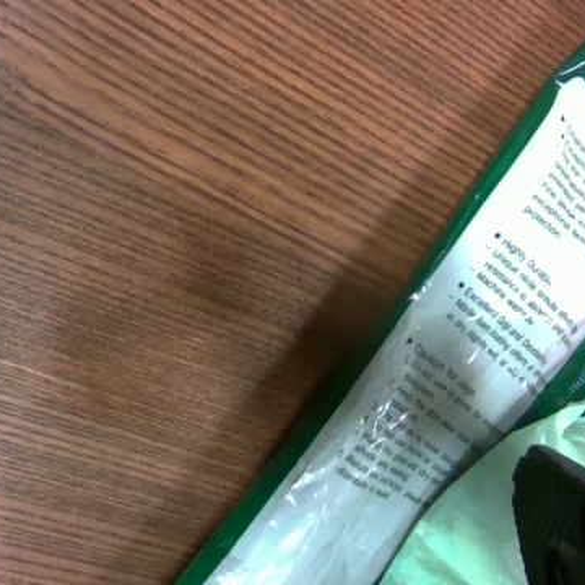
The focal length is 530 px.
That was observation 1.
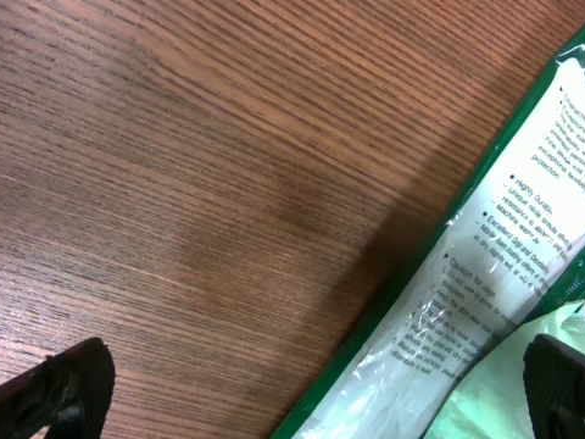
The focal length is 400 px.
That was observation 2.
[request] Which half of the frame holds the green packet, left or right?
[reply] Right
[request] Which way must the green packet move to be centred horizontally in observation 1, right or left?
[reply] Left
